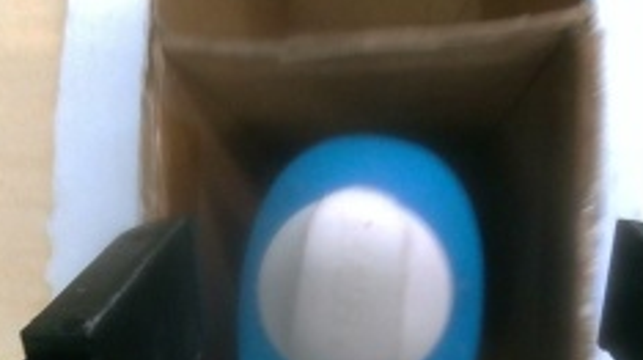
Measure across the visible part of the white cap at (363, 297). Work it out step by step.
Actual size: about 3.1 cm
Endpoints: (281, 231), (429, 350)
Apparent size = sqrt((429 - 281)^2 + (350 - 231)^2) = 190 px
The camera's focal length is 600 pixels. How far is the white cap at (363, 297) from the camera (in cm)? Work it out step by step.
Depth = focal length * actual size / apparent size = 600 * 3.1 / 190 = 9.8 cm
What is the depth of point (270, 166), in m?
0.208
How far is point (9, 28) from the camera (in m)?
0.323
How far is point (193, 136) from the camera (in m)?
0.148
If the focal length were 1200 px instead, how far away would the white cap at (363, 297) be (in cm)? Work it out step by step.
Depth = focal length * actual size / apparent size = 1200 * 3.1 / 190 = 19.6 cm
